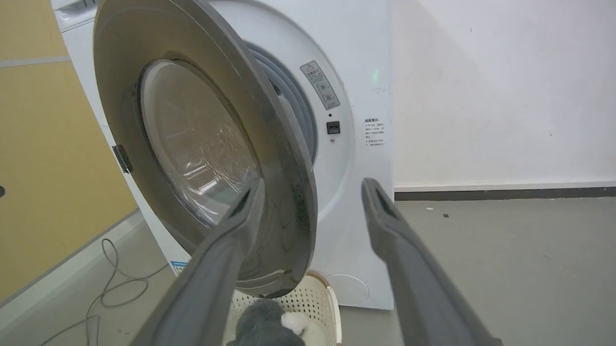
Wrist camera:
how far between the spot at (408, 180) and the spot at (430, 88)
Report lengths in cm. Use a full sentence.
The vector from the spot at (408, 180) to the spot at (430, 88) has a length of 35.0 centimeters.
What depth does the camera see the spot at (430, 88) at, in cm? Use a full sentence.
The spot at (430, 88) has a depth from the camera of 79.8 centimeters.
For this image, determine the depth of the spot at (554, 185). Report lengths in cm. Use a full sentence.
Along the camera's viewing axis, the spot at (554, 185) is 83.7 centimeters out.
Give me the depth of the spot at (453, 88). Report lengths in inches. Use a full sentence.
Relative to the camera, the spot at (453, 88) sits at a depth of 30.9 inches.
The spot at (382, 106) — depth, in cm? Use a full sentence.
From the viewpoint of this photo, the spot at (382, 106) is 36.7 centimeters away.
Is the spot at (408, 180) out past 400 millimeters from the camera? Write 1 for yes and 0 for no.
1
